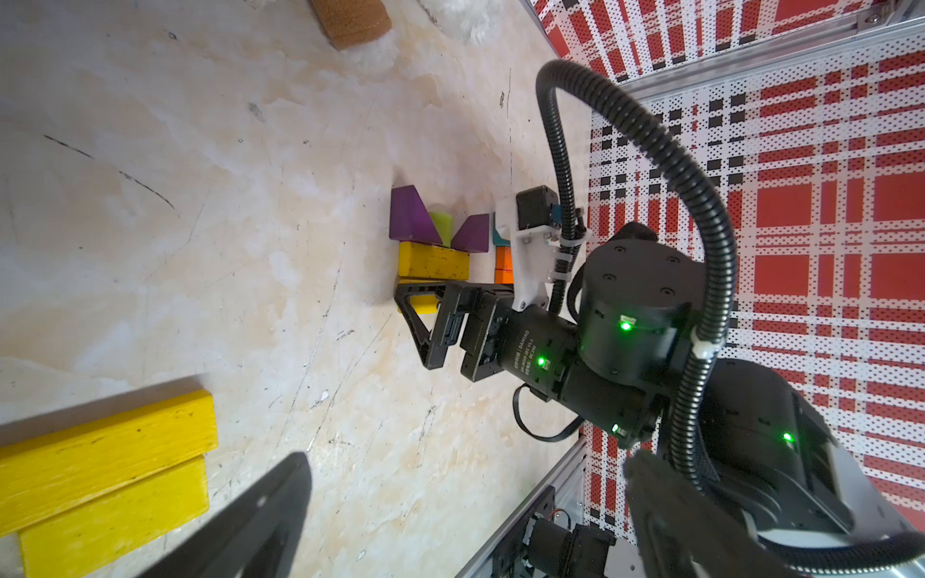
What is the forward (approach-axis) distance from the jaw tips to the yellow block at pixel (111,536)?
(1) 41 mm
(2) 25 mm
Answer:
2
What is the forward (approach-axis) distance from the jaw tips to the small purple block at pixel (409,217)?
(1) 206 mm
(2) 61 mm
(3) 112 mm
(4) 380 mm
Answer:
1
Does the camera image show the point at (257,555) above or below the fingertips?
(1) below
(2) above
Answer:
1
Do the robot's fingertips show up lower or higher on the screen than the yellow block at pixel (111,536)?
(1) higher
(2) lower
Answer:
1
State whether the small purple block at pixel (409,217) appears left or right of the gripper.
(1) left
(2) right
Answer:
1
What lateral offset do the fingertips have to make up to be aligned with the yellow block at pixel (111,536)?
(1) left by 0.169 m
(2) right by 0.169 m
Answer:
1
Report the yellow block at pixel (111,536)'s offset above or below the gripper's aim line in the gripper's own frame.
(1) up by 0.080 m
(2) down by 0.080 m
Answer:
2
